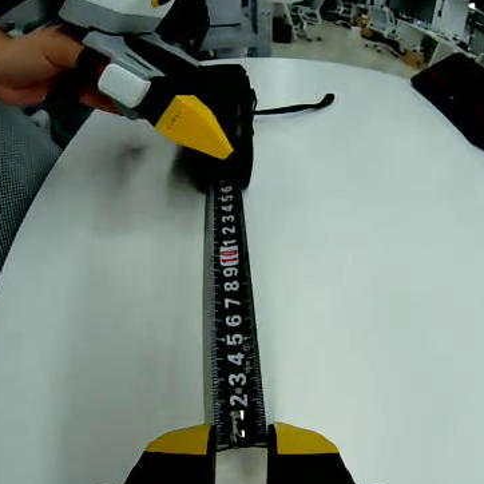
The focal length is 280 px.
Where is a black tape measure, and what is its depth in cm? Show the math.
Position in the image: (234, 354)
Endpoints: (208, 313), (252, 311)
Apparent size = √((252 - 208)² + (313 - 311)²) = 44 px
Physical size ≈ 2.1 cm
Depth = focal length · physical size / apparent size = 280 · 2.1 / 44 = 13.4 cm
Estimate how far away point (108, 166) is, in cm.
23.3
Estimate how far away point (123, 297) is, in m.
0.166
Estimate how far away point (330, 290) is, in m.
0.166
